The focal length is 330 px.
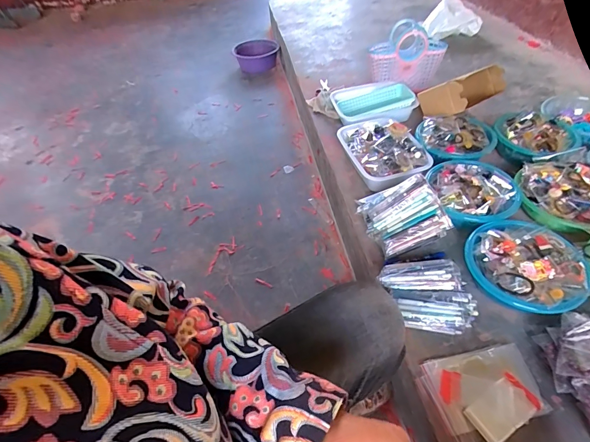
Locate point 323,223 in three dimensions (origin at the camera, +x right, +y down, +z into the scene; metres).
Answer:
(0.099, 0.007, 1.154)

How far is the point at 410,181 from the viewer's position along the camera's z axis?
2.556 ft

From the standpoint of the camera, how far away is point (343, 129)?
3.484 feet

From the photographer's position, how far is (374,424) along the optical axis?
0.817ft

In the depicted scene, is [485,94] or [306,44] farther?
[306,44]

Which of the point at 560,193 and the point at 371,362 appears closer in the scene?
the point at 371,362

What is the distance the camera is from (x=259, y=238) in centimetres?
113.7

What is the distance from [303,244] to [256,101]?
982 mm

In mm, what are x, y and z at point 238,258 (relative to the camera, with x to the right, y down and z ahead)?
(-185, 123, 1085)

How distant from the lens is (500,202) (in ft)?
2.592

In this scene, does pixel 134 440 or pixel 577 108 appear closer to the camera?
pixel 134 440

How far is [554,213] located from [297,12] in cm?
170.1

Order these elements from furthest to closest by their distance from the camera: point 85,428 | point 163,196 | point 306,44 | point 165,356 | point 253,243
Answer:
point 306,44 > point 163,196 > point 253,243 > point 165,356 > point 85,428

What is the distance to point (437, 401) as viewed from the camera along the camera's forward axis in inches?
23.25

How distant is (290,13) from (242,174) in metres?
1.100

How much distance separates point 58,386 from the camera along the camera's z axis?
6.75 inches

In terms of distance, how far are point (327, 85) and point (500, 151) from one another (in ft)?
2.386

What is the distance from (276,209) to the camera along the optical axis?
3.966 feet

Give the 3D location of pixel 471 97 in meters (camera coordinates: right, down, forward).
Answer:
(0.563, -0.392, 1.051)

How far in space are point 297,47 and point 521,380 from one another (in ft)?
5.227

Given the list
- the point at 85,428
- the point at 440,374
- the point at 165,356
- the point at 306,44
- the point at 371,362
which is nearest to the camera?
the point at 85,428

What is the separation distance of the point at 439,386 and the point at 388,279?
21.7 centimetres

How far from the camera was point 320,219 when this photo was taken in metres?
1.166
